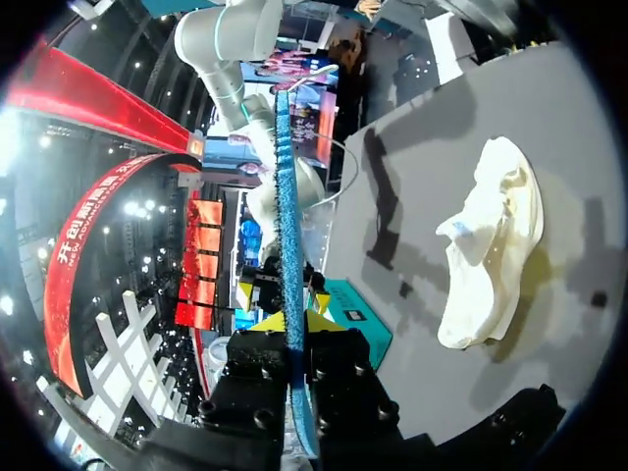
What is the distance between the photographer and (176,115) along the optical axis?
4868 mm

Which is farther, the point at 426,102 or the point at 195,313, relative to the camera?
the point at 195,313

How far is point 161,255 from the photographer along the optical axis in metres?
5.921

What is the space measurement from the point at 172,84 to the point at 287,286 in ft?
23.668

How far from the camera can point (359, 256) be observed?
0.707m

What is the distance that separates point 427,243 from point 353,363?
0.399 metres

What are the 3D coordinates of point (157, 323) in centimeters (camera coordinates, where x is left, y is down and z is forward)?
(543.3, 328.4, 565.1)

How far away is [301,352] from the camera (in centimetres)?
8.0

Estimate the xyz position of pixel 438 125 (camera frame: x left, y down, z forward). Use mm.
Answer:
(-294, -242, 346)

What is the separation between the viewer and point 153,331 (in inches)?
210.79

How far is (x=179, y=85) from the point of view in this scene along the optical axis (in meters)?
4.355

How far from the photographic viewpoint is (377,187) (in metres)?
0.630

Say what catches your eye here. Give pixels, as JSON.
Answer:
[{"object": "shoe", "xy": [493, 257]}, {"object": "insole", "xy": [287, 226]}]

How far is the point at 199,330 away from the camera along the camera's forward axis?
21.533 feet

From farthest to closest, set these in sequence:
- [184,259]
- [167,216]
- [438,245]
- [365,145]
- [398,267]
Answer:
[184,259] > [167,216] > [365,145] > [398,267] > [438,245]

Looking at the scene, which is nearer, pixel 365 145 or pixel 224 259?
pixel 365 145

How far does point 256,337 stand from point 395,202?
1.733ft

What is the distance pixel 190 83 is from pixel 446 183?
7934 mm
